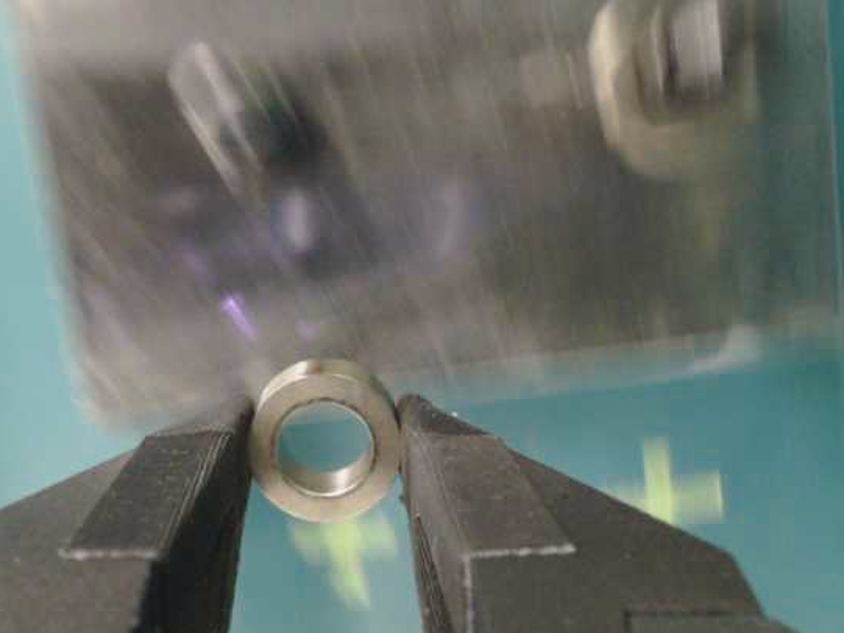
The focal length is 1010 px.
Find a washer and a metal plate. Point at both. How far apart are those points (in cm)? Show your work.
Washer: at (336, 495), depth ~ 15.6 cm
Metal plate: at (426, 190), depth ~ 19.7 cm
Difference in the image plane ~ 5.8 cm
Depth difference = 19.7 - 15.6 = 4.1 cm
Total distance = sqrt(difference in the image plane**2 + depth difference**2) = sqrt(5.8**2 + 4.1**2) = 7.1 cm
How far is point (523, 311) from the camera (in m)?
0.200
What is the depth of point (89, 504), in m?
0.103
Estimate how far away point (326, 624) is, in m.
0.240
